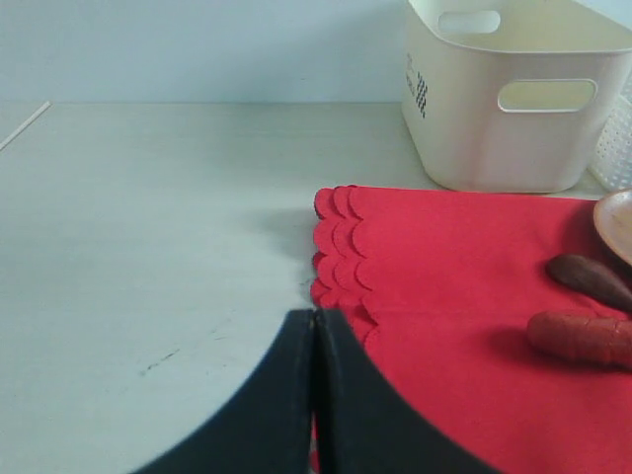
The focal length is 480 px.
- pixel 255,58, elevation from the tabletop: 61 millimetres.
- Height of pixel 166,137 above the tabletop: 0 millimetres.
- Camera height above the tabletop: 266 millimetres.
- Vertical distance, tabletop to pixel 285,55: 65 millimetres.
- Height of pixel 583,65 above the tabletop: 133 millimetres.
